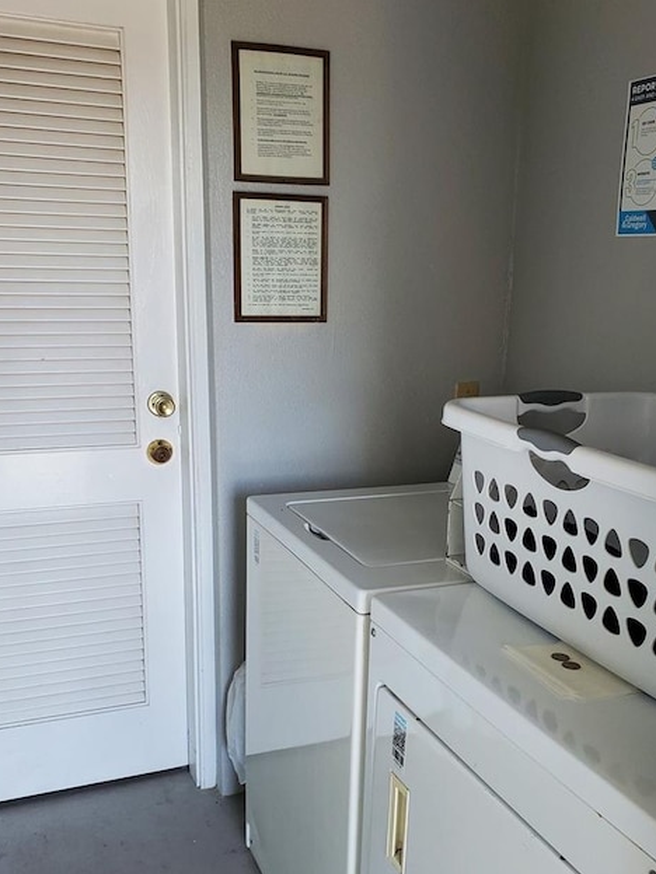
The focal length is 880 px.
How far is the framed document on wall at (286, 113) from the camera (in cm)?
205.7
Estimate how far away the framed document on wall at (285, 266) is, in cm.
214.3
